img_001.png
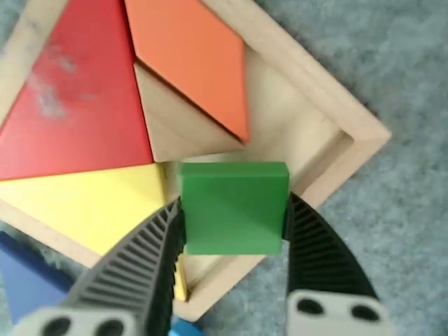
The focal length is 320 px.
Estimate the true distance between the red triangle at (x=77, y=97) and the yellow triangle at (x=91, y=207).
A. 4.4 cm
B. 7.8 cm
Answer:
A.
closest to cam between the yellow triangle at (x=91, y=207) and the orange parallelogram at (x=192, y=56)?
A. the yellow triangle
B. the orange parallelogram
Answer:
B.
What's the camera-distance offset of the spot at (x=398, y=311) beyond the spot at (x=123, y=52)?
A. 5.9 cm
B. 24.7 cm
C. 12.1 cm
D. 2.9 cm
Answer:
A.
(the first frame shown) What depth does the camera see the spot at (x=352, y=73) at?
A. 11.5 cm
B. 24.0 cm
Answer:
A.
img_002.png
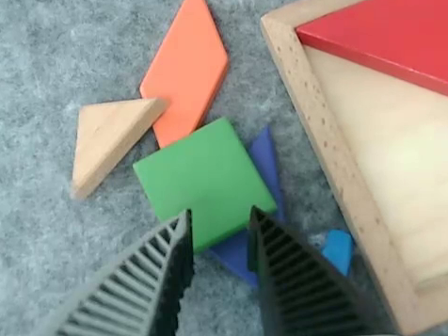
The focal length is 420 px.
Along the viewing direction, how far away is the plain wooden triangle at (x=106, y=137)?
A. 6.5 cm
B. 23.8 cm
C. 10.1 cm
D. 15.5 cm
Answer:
D.
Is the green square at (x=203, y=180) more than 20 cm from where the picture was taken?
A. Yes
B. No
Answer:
B.
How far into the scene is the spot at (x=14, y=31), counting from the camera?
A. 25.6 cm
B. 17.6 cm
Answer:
B.
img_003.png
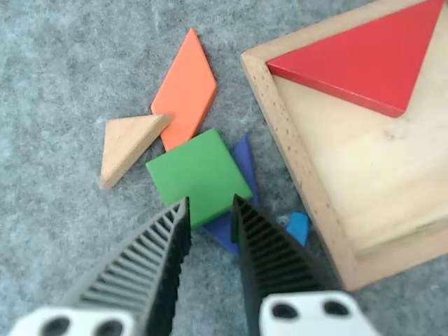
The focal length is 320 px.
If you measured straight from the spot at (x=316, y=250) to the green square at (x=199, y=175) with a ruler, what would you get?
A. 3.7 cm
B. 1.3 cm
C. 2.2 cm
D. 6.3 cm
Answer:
D.
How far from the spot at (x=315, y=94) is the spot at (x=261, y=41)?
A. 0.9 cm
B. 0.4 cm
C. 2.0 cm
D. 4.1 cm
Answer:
D.
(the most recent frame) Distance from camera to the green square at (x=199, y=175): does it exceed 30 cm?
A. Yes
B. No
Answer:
B.
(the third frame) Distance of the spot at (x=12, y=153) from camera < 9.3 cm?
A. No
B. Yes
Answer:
A.
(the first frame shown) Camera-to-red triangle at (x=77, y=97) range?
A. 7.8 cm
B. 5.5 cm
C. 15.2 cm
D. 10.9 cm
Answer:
D.
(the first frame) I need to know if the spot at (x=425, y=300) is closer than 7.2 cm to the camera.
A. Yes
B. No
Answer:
B.
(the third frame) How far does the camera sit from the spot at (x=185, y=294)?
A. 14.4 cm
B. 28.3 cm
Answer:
A.
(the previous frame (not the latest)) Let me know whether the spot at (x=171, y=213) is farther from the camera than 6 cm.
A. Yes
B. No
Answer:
A.
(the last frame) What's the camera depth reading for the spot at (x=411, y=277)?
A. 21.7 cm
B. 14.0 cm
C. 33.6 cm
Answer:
B.
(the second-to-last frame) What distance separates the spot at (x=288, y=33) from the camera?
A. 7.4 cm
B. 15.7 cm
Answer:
B.
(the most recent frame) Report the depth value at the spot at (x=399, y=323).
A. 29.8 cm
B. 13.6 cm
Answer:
B.
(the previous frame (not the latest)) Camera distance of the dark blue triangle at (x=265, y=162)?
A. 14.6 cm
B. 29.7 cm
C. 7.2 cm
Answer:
A.
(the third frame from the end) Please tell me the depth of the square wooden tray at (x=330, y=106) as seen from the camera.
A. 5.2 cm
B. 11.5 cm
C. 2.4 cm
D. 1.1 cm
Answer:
B.
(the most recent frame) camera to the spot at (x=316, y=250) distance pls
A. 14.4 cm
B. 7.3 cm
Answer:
A.
